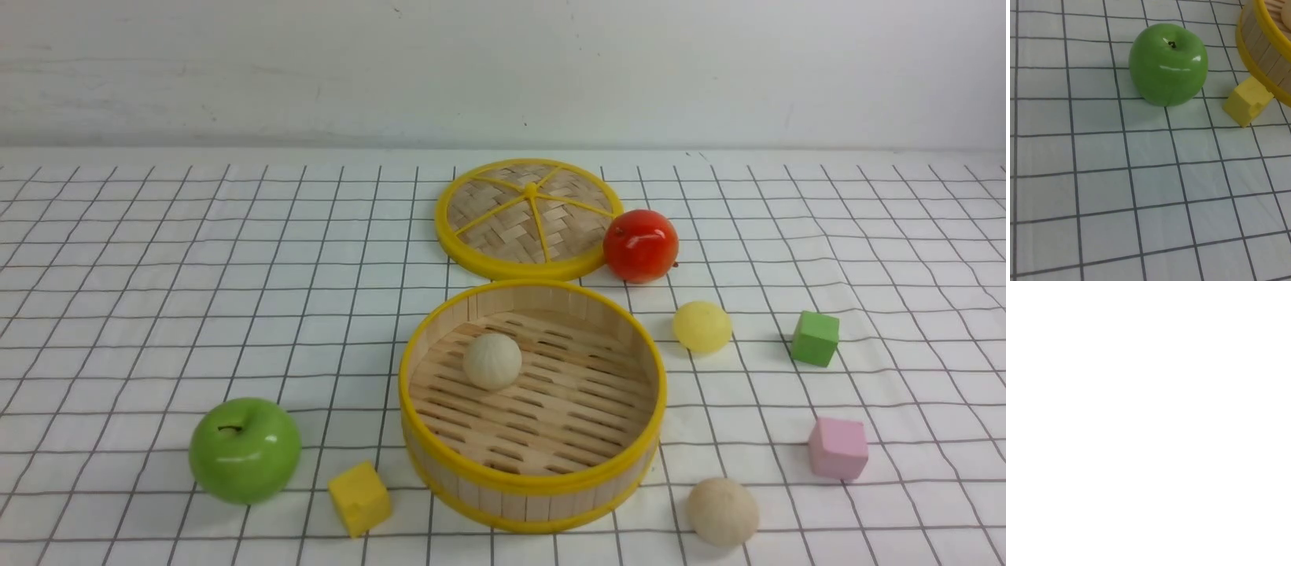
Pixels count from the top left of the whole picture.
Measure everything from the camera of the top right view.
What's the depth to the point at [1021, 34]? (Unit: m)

0.390

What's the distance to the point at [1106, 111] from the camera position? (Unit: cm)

35.9

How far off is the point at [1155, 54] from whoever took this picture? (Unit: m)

0.322

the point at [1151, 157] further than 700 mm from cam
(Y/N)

N

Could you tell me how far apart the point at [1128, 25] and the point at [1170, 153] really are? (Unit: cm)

17.5

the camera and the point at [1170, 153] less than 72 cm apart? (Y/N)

Y

